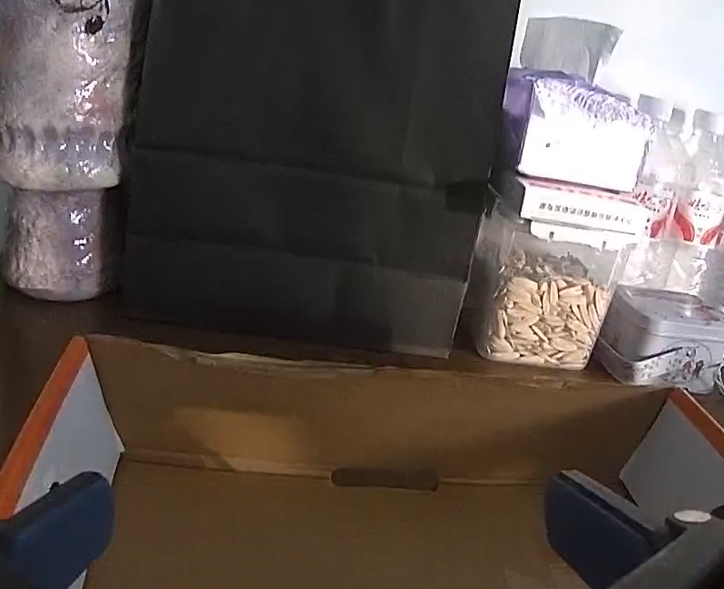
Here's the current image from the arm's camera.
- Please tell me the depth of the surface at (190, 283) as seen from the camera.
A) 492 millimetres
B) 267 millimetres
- A) 492 millimetres
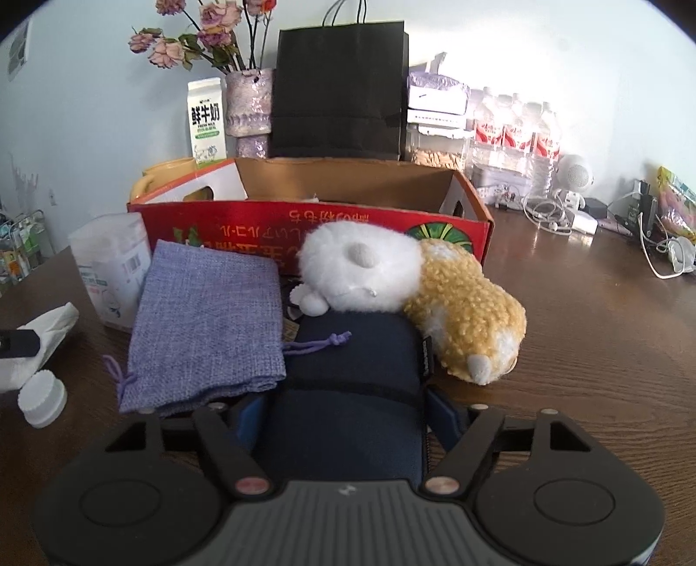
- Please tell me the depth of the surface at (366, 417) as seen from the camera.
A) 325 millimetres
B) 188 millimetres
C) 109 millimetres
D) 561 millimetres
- C) 109 millimetres
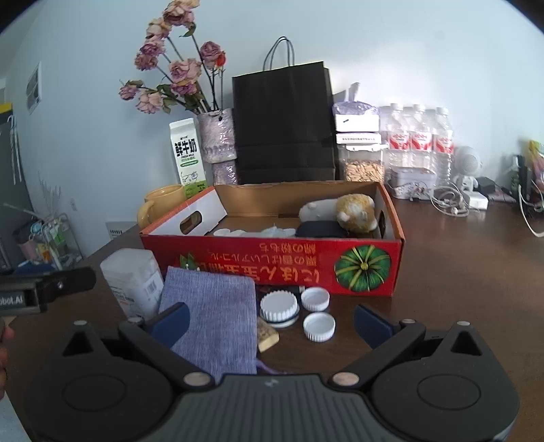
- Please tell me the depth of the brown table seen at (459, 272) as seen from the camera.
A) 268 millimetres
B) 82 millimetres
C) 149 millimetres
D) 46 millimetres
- A) 268 millimetres
